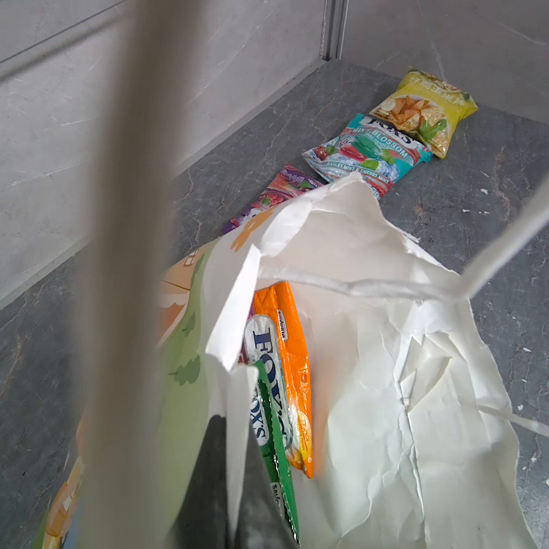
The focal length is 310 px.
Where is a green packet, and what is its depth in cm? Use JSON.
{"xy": [271, 435], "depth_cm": 20.1}
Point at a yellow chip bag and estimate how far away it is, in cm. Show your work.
Position in the image: (427, 105)
Edges: (410, 133), (442, 80)
Span in the image = sqrt((442 - 410)^2 + (133 - 80)^2) = 62 px
Actual span ≈ 10.2 cm
Distance = focal length * actual span / span in the image = 310 * 10.2 / 62 = 51.0 cm
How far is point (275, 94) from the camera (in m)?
0.627
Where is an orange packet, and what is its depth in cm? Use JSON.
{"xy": [274, 341], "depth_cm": 20.9}
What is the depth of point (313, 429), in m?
0.225
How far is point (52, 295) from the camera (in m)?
0.432
